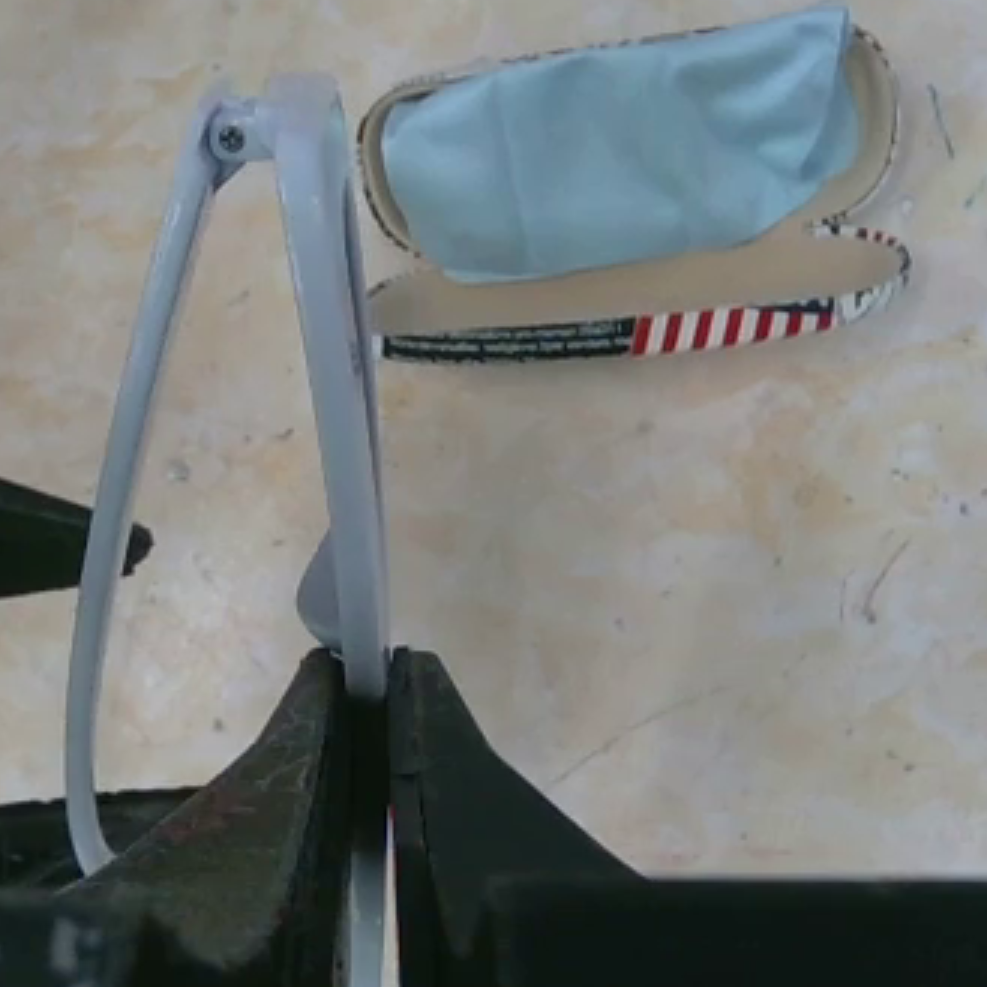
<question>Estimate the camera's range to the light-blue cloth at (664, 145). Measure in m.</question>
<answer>0.341 m, roughly.</answer>
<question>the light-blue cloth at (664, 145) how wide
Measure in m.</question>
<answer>Looks like 0.063 m.</answer>
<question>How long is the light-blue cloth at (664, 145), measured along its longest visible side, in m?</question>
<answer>About 0.137 m, I think.</answer>
